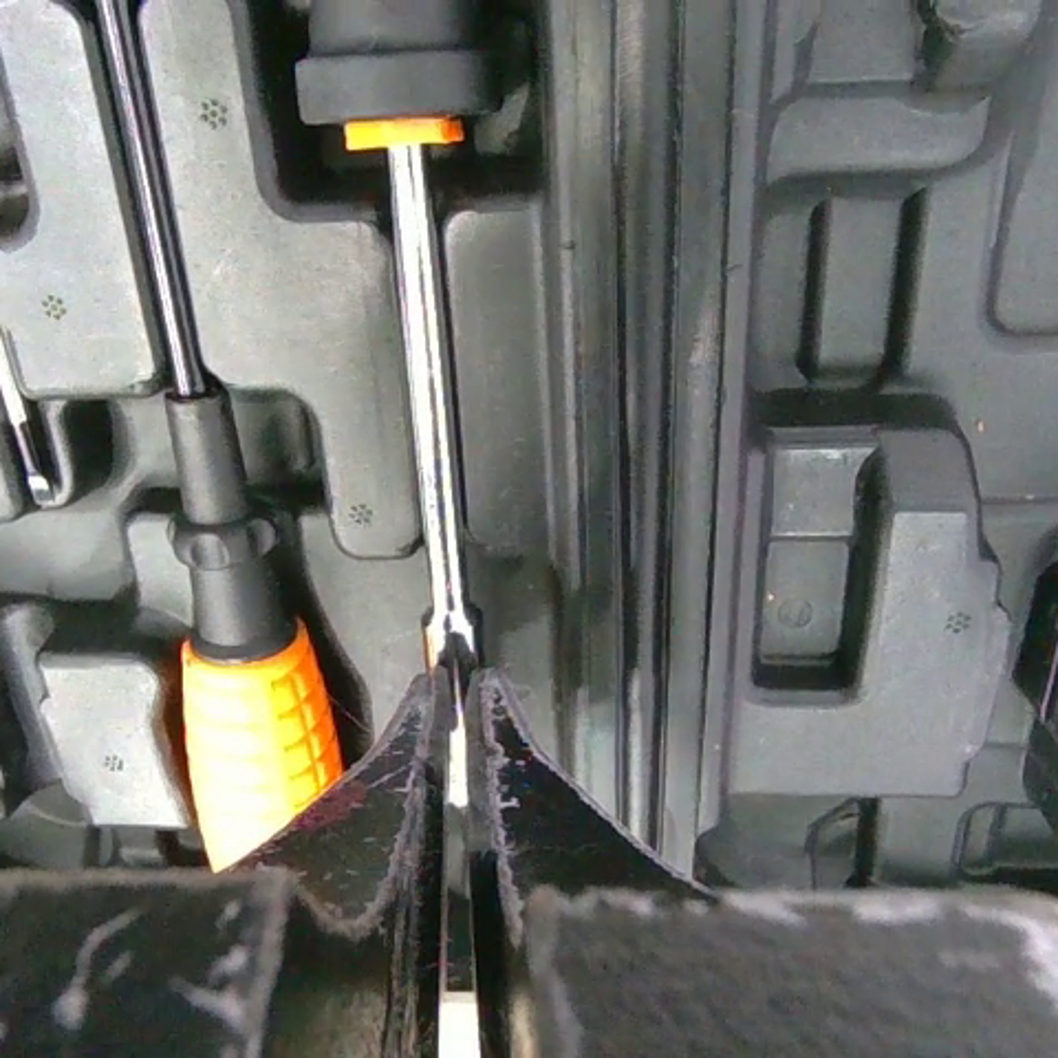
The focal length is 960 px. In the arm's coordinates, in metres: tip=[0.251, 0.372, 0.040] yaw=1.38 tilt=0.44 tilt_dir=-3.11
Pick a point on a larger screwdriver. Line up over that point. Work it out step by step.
Larger screwdriver: pixel (256, 704)
Where the gripper would land: (463, 663)
Offset right in the image ~ -0.031 m
Offset up in the image ~ -0.005 m
Image right, in the arm's axes = (cos(yaw), sin(yaw)) = (cos(1.38), sin(1.38)) = (0.190, 0.982)
Image up, in the arm's axes = (-sin(yaw), cos(yaw)) = (-0.982, 0.190)
Move = offset right * image right + offset up * image up = -0.031 * (0.190, 0.982) + (-0.005) * (-0.982, 0.190) = (-0.001, -0.031) m
New position = tip + move = (0.251, 0.372) + (-0.001, -0.031) = (0.250, 0.341) m
Distance to move = sqrt((-0.001)**2 + (-0.031)**2) = 0.031 m
Lined up to begin with (within 0.02 m)? 0.031 >= 0.02, so no
